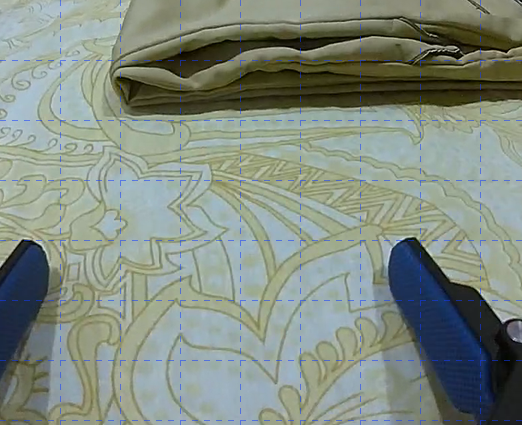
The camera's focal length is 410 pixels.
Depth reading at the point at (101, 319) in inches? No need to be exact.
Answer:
The distance between the lens and the point at (101, 319) is 4 inches.
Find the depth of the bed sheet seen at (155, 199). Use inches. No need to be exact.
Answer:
The camera sees the bed sheet seen at (155, 199) at a depth of 5 inches.
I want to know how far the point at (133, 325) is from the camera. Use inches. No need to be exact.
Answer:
The distance between the camera and the point at (133, 325) comes out to 4 inches.
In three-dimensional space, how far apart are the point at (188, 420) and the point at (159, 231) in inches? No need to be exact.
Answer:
Measured point to point, the point at (188, 420) and the point at (159, 231) are 2 inches apart.
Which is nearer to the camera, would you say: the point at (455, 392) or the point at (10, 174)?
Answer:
Of the two, the point at (455, 392) and the point at (10, 174), the one nearest the camera is the point at (455, 392).
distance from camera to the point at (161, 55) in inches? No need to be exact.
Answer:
From the viewpoint of this photo, the point at (161, 55) is 6 inches away.
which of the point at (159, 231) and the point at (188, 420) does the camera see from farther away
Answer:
From the camera's viewpoint, the farther of the point at (159, 231) and the point at (188, 420) is the point at (159, 231).
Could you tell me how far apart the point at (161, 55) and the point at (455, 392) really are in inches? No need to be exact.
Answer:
Straight-line distance, the point at (161, 55) to the point at (455, 392): 6 inches.
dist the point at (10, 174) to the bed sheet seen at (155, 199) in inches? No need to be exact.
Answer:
distance from the point at (10, 174) to the bed sheet seen at (155, 199) is roughly 2 inches
